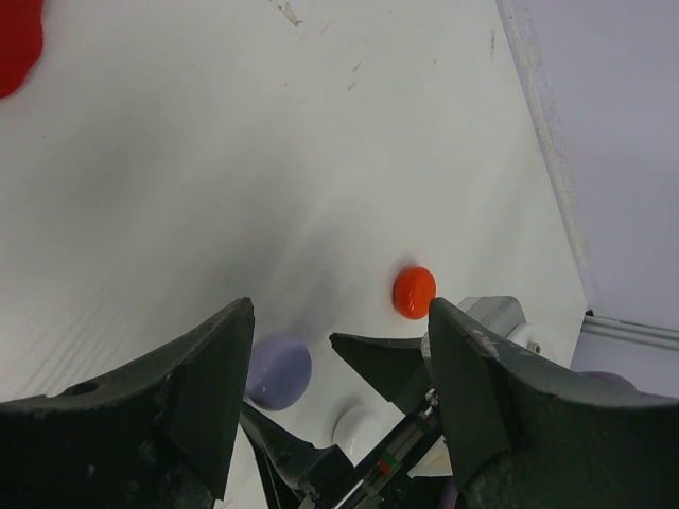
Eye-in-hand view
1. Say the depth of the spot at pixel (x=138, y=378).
8.1 cm
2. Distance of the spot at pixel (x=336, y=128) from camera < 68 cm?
yep
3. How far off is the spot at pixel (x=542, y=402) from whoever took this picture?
6.7 cm
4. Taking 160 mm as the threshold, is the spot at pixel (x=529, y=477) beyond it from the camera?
nope
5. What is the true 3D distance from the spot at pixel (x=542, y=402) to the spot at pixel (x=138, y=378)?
7.4 cm
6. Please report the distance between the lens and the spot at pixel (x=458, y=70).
41.6 cm
